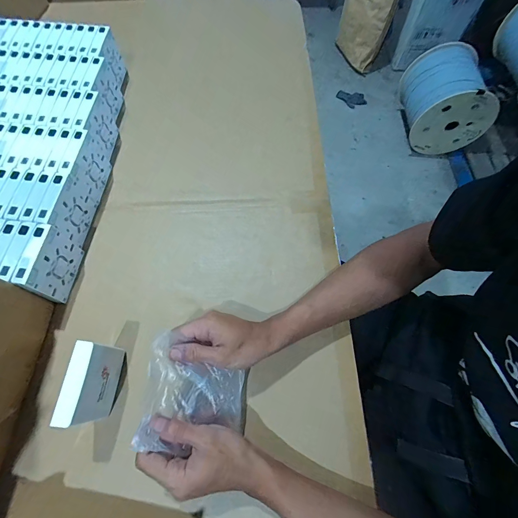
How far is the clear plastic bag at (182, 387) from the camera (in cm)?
34.2
